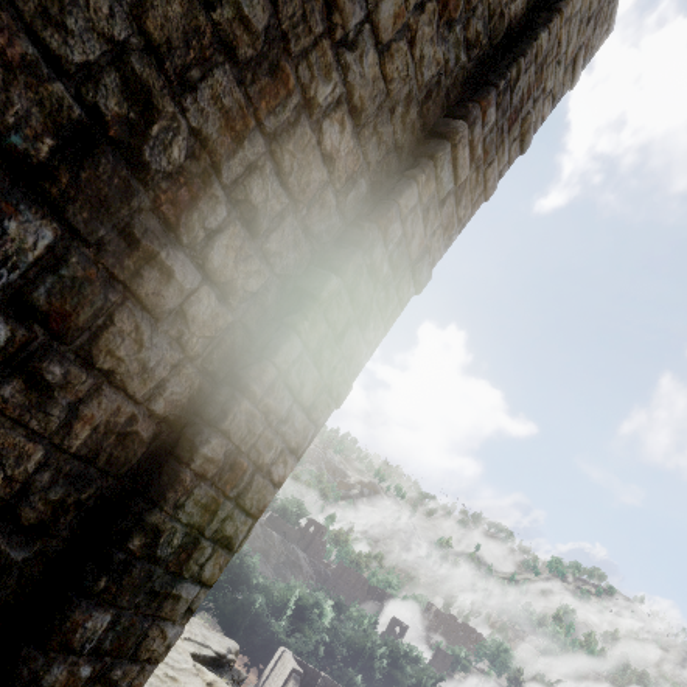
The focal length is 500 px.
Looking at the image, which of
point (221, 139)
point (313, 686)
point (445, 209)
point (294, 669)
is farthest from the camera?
point (313, 686)

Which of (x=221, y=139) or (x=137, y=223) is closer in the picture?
(x=137, y=223)

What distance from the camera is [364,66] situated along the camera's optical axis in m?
4.17

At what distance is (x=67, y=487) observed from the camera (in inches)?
129

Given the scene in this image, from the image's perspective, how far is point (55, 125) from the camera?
2591 millimetres

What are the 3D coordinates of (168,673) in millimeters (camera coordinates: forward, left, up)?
(10131, 3495, -6685)

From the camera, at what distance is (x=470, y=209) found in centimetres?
606

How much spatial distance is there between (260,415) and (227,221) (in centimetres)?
154

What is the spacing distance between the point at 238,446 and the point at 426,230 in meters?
3.02

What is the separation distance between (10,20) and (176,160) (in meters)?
0.96

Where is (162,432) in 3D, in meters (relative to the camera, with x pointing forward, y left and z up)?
(3.74, 1.30, -0.66)

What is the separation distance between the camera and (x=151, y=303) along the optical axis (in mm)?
3333

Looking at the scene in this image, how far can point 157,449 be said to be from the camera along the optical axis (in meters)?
3.76

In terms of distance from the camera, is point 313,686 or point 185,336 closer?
point 185,336

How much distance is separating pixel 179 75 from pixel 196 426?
232 cm

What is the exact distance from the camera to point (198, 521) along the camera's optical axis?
3946mm

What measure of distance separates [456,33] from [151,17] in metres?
3.37

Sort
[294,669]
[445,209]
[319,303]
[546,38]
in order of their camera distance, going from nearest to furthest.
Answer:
[319,303]
[445,209]
[546,38]
[294,669]

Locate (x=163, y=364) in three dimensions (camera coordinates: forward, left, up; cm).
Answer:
(356, 122, -15)

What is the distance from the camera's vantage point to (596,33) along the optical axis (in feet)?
23.8

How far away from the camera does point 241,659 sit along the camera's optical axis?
229 ft

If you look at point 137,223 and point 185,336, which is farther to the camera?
point 185,336

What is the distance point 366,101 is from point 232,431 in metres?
2.97
